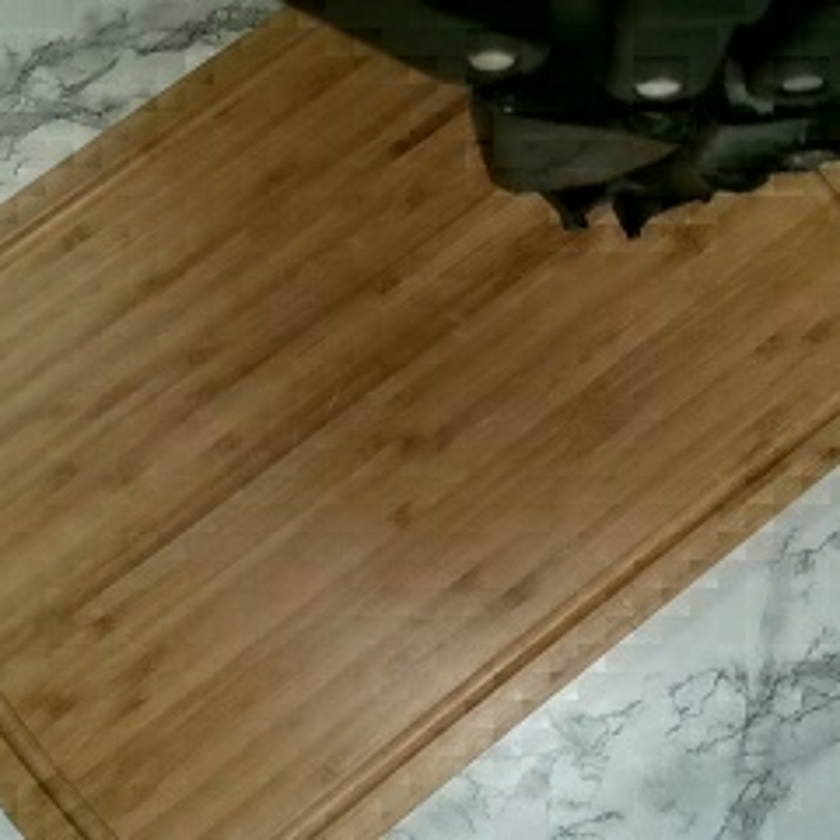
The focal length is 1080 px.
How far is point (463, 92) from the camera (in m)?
0.457
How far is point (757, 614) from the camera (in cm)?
42.0
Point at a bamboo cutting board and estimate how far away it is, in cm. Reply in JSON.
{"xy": [355, 456], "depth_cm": 42.5}
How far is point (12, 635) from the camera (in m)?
0.417
